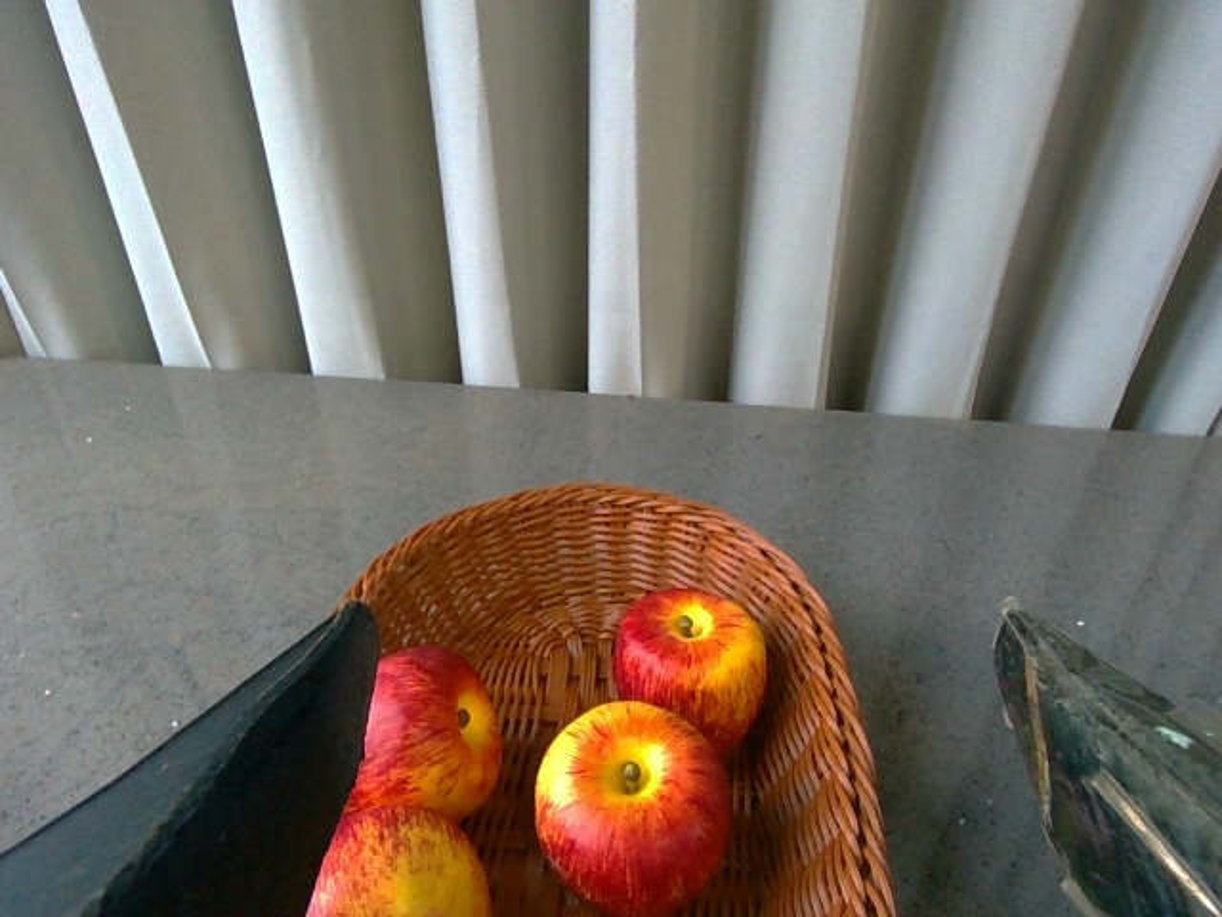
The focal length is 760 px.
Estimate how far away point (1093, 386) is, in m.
0.641
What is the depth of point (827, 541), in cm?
51.6
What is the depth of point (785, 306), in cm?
62.8
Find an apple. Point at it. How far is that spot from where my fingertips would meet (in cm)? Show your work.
Where the fingertips would meet: at (675, 629), depth ≈ 10.2 cm
Apple: at (634, 810), depth ≈ 26.1 cm
Ahead = object depth - fingertip depth = 26.1 - 10.2 = 15.9 cm
Right of the fingertips ≈ 0.0 cm
Down from the fingertips ≈ 9.6 cm
Total distance = √(ahead² + right² + down²) = √(15.9² + 0.0² + 9.6²) = 18.6 cm
